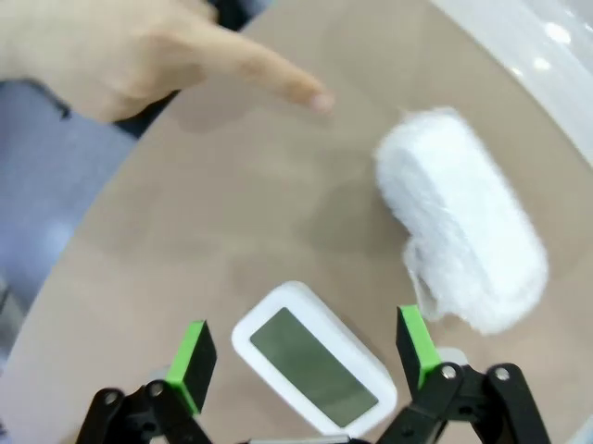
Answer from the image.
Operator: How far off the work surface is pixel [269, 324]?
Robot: approximately 1.8 inches
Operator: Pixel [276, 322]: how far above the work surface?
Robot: approximately 1.8 inches
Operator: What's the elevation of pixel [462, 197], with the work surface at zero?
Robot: approximately 3.3 inches
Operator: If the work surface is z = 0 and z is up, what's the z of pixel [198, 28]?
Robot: approximately 6.7 inches
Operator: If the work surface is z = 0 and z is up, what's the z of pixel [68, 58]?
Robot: approximately 7.0 inches
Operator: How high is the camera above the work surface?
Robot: approximately 11.3 inches
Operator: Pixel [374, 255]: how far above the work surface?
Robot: approximately 0.0 inches
